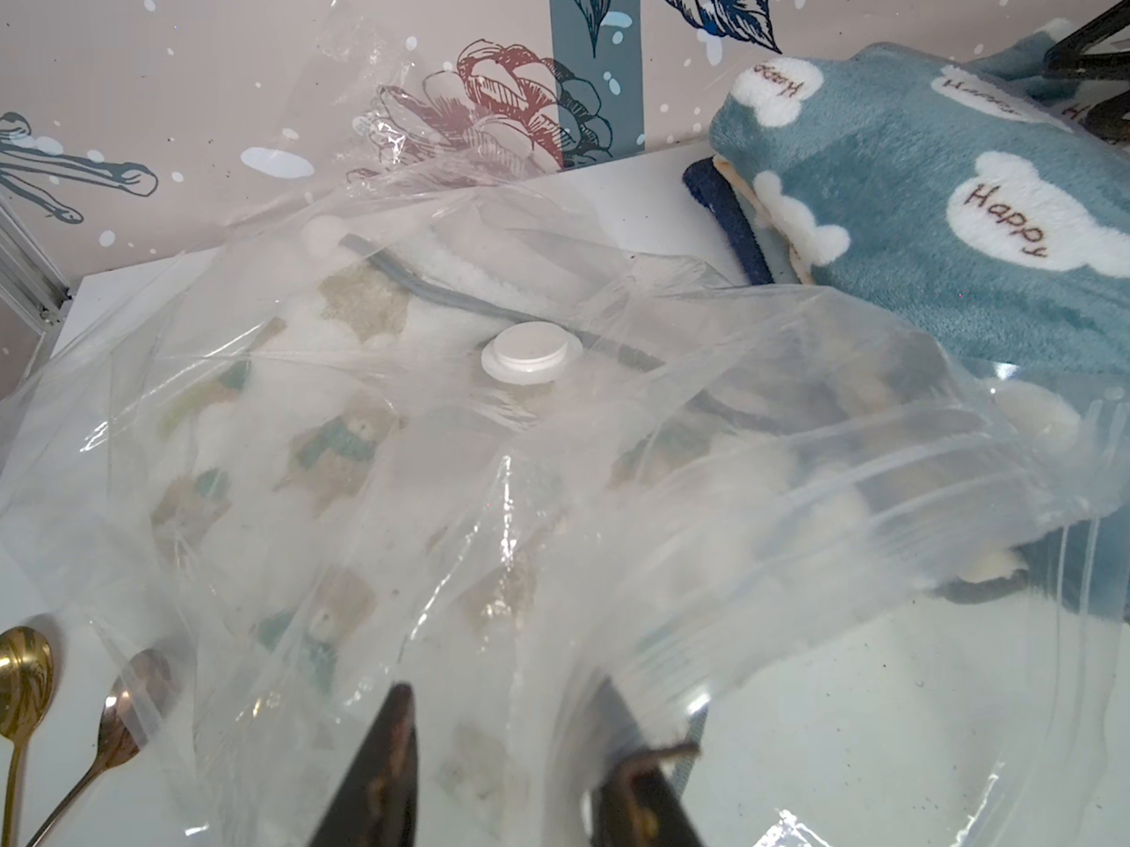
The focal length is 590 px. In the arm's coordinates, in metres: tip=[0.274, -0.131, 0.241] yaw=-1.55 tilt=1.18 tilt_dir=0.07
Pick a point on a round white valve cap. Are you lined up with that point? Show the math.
Round white valve cap: at (530, 353)
Where the gripper would land if lowered straight down: (550, 838)
Gap right in the picture: about 0.003 m
Gap up in the picture: about 0.228 m
Picture right, in the arm's axes = (cos(yaw), sin(yaw)) = (cos(-1.55), sin(-1.55)) = (0.021, -1.000)
Picture up, in the arm's axes = (-sin(yaw), cos(yaw)) = (1.000, 0.021)
Move = gap right * picture right + gap up * picture up = 0.003 * (0.021, -1.000) + 0.228 * (1.000, 0.021) = (0.228, 0.002) m
Goal = tip + move = (0.274, -0.131) + (0.228, 0.002) = (0.502, -0.129) m
Distance to move = sqrt(0.228^2 + 0.002^2) = 0.228 m
Lined up (within 0.02 m)? 0.228 >= 0.02, so no
